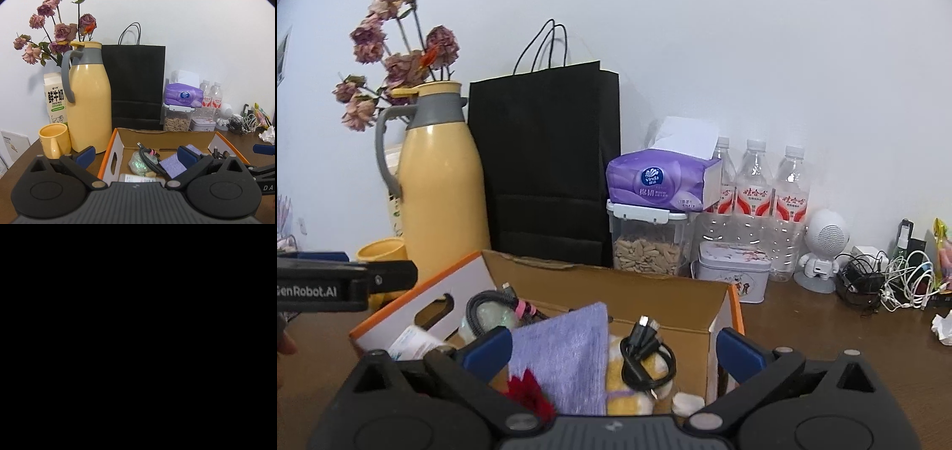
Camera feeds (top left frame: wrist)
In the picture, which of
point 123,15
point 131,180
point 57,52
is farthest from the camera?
point 123,15

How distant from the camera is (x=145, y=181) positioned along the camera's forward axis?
20.1cm

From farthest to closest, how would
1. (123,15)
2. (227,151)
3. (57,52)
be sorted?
1. (123,15)
2. (57,52)
3. (227,151)

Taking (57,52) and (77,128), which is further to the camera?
(57,52)

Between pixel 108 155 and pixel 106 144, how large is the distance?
4.73 inches

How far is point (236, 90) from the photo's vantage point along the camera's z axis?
540 mm

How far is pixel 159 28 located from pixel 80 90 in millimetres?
422

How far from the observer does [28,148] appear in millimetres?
313

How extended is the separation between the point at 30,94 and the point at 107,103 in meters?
0.563

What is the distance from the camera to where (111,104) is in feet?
1.493

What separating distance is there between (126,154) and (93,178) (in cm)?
30.5

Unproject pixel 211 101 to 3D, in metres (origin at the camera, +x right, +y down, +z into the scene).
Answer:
(0.343, -0.061, 0.514)

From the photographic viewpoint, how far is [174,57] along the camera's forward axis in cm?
49.6

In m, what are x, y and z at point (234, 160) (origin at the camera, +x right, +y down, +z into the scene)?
(0.074, 0.034, 0.072)

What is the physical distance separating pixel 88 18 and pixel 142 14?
263mm

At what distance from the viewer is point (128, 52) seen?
398 millimetres

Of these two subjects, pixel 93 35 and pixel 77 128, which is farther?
pixel 93 35

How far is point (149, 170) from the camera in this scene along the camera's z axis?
0.251 meters

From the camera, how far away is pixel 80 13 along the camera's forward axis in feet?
1.356

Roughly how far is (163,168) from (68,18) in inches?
27.94

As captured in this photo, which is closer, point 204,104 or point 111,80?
point 111,80

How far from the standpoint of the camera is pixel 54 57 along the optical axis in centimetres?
36.9

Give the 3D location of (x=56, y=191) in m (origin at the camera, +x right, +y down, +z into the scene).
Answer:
(-0.039, 0.037, 0.045)
